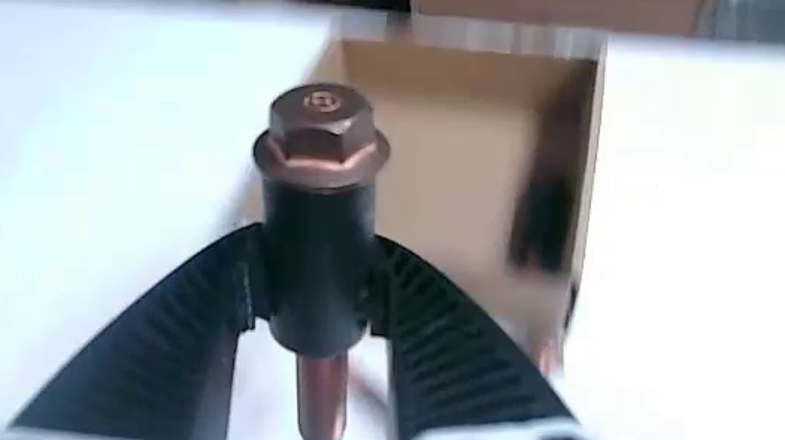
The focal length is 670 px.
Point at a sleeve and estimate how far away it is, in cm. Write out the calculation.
Location: (315, 240)
Edges: (263, 265), (373, 265)
Apparent size = 373 - 263 = 110 px
Actual size ≈ 2.1 cm
Depth = focal length × actual size / apparent size = 670 × 2.1 / 110 = 12.8 cm
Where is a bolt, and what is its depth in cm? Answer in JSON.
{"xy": [323, 142], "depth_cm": 11.1}
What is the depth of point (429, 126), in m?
0.408
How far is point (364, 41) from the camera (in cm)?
40.6
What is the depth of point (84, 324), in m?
0.344
